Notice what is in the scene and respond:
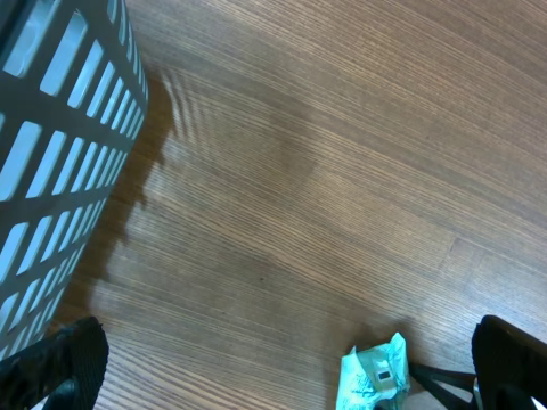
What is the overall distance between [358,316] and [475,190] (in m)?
0.172

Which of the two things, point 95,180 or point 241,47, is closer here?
point 95,180

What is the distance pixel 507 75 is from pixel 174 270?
1.237 feet

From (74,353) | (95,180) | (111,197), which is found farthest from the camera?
(111,197)

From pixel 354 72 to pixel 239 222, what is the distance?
17.7cm

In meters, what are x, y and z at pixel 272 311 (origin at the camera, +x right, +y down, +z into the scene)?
(0.000, 0.099, 0.344)

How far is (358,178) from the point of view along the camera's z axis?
34.8 cm

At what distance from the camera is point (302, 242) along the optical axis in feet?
1.129

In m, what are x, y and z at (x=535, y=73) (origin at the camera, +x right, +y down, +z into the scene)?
(0.269, -0.136, 0.364)

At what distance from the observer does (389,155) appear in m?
0.350

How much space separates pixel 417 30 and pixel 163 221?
29.9 centimetres

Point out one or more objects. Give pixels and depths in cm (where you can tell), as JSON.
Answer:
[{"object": "green packet", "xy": [376, 374], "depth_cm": 32.0}, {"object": "mesh basket", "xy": [18, 161]}]

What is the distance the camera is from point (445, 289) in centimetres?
36.2

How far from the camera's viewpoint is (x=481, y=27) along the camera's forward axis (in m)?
0.356

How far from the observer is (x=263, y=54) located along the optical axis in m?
0.334

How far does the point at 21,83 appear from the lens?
0.098 m

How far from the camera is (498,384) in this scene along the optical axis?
0.081 meters

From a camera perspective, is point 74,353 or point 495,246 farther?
point 495,246
